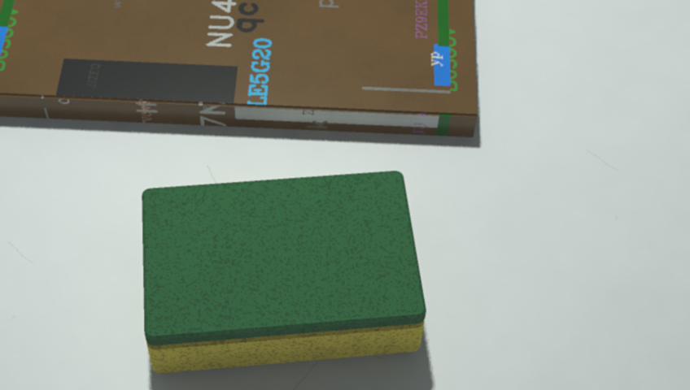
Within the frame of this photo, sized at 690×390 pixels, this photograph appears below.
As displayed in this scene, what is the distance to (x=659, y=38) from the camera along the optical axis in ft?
1.70

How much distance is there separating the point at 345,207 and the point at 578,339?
0.10 m

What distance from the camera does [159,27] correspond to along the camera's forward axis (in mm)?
493

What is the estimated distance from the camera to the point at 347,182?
0.43 metres

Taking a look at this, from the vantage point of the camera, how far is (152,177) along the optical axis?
0.47 metres

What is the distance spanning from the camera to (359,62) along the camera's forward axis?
0.48 meters

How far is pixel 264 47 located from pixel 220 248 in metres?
0.11

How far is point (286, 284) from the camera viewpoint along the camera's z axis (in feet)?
1.34

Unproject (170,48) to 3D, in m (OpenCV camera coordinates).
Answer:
(-0.071, -0.059, 0.486)

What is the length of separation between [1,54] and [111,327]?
5.06 inches

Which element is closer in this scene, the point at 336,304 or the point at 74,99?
the point at 336,304

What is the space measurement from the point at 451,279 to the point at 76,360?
138mm

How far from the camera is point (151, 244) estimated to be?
41.7 cm

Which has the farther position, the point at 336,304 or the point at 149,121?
the point at 149,121

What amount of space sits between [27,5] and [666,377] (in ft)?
0.96

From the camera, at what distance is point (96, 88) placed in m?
0.47

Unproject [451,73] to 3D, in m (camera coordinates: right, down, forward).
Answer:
(0.043, -0.049, 0.484)

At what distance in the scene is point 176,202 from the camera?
16.82 inches

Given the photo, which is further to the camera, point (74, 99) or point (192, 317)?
point (74, 99)

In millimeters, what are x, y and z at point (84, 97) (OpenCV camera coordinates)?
(-102, -38, 472)

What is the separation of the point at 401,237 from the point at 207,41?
5.02 inches
